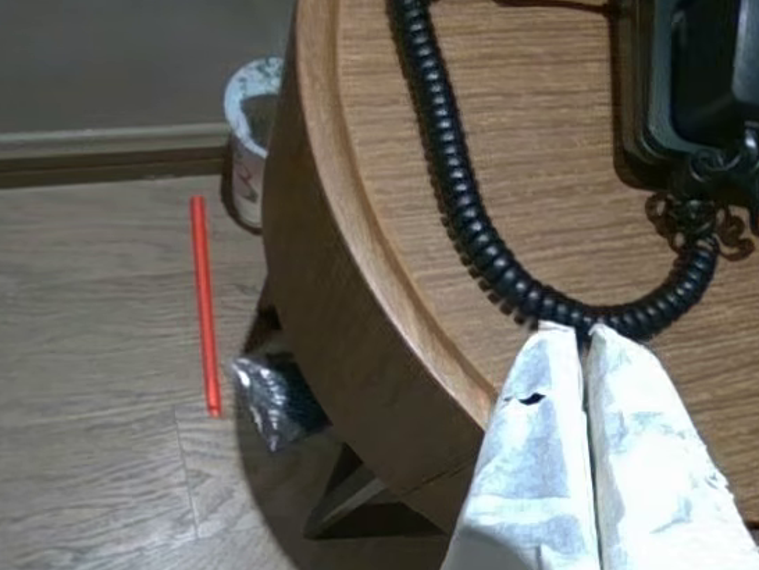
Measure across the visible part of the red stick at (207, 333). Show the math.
True size ≈ 23.4 cm
Edges: (196, 196), (214, 415)
Size in the image = √((214 − 196)² + (415 − 196)²) = 220 px
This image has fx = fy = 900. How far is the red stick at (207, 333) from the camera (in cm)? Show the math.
Depth = focal length × true size ÷ size in the image = 900 × 23.4 ÷ 220 = 95.7 cm
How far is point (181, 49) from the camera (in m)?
0.763
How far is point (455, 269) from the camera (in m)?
0.346
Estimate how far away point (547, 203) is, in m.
0.368
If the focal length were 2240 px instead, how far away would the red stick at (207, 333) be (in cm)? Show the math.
Depth = focal length × true size ÷ size in the image = 2240 × 23.4 ÷ 220 = 238.3 cm
